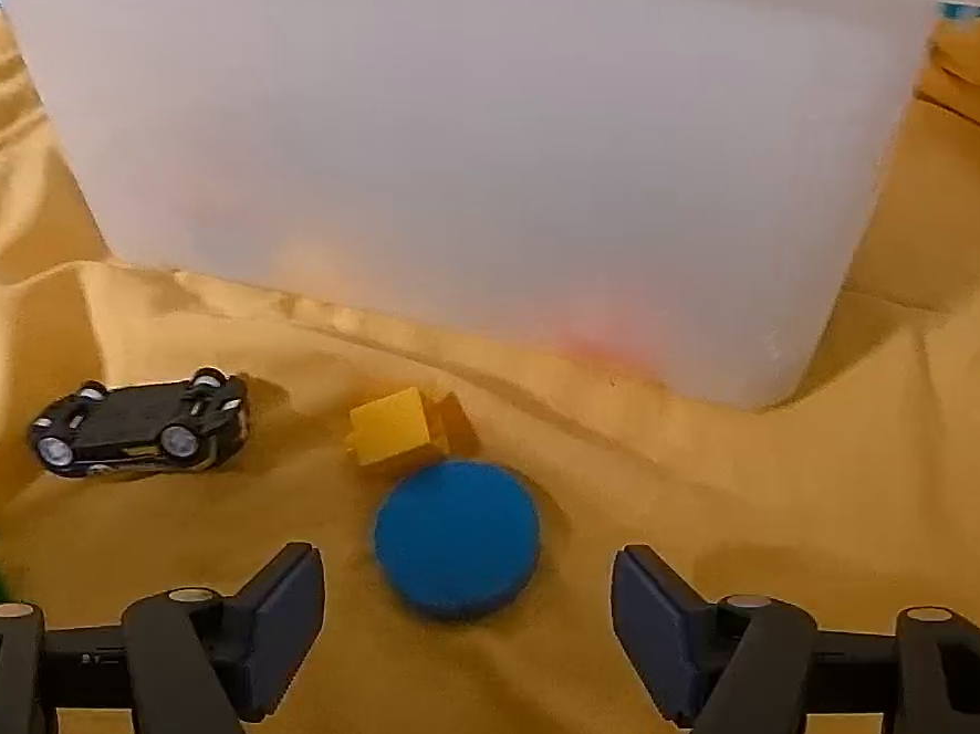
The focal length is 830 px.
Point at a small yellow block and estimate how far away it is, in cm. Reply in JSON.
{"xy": [404, 431], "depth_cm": 19.9}
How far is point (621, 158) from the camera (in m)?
0.17
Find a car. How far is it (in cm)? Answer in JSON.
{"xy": [183, 421], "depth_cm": 20.1}
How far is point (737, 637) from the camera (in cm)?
9.4
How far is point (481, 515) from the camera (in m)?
0.19
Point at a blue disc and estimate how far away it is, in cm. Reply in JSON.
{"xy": [454, 536], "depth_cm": 19.0}
